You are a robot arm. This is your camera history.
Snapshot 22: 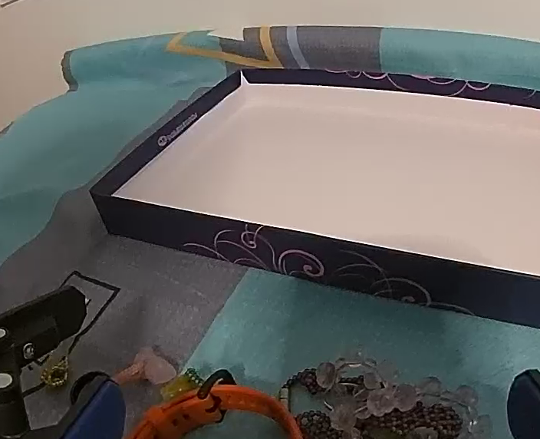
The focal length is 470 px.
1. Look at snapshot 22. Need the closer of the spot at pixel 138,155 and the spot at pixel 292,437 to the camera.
spot at pixel 292,437
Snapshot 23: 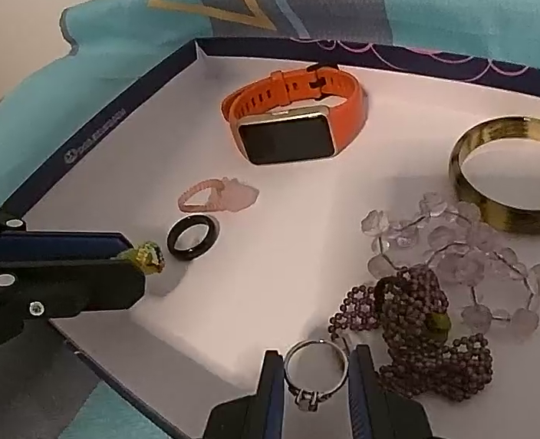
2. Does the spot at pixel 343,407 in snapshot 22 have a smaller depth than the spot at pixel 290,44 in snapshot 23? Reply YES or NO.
YES
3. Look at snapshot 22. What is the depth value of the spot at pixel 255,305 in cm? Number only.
22
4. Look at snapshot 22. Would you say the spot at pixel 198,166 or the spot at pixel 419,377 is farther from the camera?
spot at pixel 198,166
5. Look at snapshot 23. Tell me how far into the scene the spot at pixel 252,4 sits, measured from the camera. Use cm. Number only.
33
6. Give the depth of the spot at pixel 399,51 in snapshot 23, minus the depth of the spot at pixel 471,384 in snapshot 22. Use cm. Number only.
4
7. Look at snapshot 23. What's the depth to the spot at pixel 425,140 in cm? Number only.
20
